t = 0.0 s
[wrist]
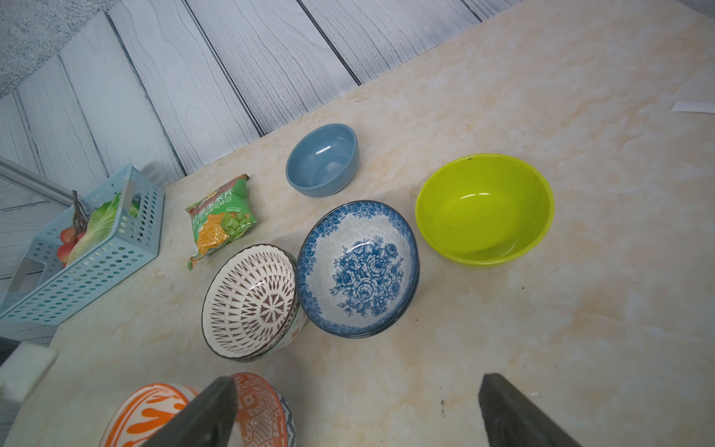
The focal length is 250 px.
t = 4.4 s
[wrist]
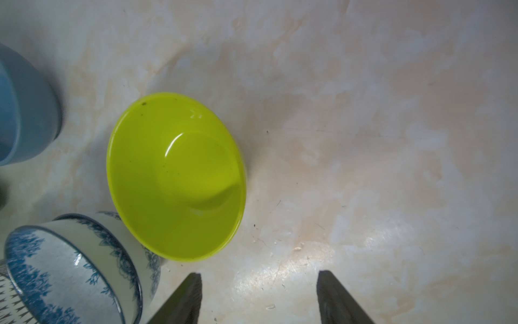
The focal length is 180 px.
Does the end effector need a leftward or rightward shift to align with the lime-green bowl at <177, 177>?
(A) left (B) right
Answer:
(A)
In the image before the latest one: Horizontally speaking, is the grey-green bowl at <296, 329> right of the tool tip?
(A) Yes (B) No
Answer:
(B)
